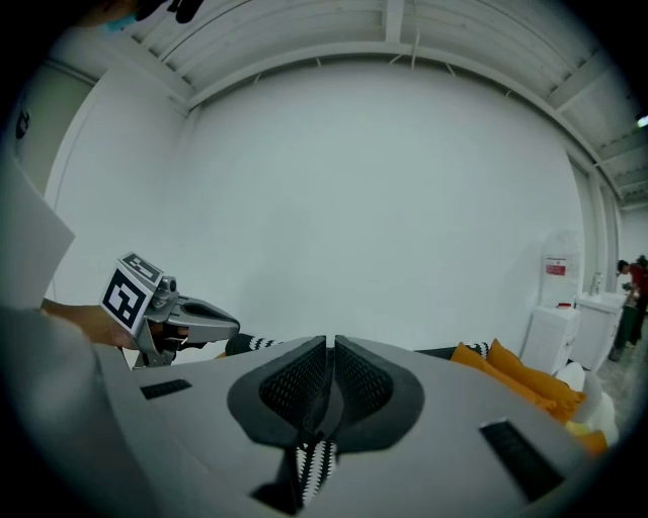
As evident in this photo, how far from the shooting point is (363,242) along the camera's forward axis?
696mm

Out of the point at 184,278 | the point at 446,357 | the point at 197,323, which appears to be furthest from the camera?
the point at 184,278

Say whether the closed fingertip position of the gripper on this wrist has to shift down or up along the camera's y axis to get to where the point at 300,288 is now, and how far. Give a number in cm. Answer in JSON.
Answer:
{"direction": "down", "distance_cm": 10.0}

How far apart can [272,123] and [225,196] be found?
570 millimetres

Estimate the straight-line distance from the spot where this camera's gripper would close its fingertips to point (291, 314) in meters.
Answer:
0.732

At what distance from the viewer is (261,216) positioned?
79.2cm

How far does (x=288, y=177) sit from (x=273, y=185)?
9.1 cm

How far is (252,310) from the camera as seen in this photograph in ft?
2.699

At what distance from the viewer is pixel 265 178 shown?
78.4 cm

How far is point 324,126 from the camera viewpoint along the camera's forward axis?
28.05 inches

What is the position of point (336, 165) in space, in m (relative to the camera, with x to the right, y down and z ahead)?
(0.057, -0.478, 0.708)

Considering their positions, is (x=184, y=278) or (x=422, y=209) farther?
(x=184, y=278)

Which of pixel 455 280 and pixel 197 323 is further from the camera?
pixel 455 280

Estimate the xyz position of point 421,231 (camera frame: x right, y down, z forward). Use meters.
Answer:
(0.450, -0.130, 0.642)

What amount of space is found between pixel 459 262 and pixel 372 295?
1.527 feet

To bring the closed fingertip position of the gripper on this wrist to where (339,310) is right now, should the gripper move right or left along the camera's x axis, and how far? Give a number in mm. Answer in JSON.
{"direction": "right", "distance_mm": 77}

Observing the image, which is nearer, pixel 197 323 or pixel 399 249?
pixel 197 323

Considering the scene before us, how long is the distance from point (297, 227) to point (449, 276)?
78.9 cm

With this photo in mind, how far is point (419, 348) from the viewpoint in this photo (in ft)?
2.124

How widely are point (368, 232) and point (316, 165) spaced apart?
44.2 centimetres

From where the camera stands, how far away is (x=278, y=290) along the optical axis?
0.784m

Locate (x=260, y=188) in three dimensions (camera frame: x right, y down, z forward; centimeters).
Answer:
(-36.9, -40.1, 79.1)

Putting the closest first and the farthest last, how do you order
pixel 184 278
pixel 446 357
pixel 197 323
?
pixel 197 323, pixel 446 357, pixel 184 278

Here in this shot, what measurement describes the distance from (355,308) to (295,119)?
115.0cm

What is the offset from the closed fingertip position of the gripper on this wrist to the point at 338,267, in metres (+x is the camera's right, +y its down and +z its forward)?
(0.070, -0.011, 0.615)

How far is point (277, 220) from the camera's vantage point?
77.4cm

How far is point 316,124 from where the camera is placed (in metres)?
0.721
